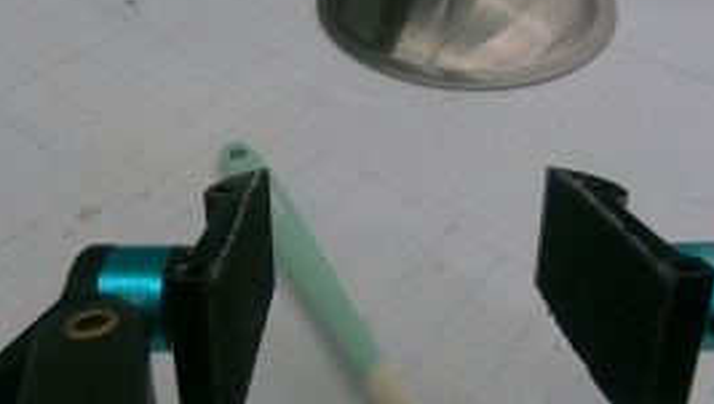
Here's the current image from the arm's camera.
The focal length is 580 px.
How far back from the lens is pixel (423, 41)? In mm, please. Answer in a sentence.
Pixel (423, 41) sits 261 millimetres from the camera.
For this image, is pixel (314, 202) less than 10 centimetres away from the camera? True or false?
False.
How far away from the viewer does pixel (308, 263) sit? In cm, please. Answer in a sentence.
Relative to the camera, pixel (308, 263) sits at a depth of 18.7 centimetres.
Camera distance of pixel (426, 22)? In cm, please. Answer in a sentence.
Relative to the camera, pixel (426, 22) sits at a depth of 26.9 centimetres.
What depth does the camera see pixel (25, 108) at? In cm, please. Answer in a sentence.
Pixel (25, 108) has a depth from the camera of 24.9 centimetres.
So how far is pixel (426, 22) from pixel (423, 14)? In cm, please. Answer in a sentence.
A string stretched from pixel (426, 22) to pixel (423, 14) would measure 0.6 centimetres.
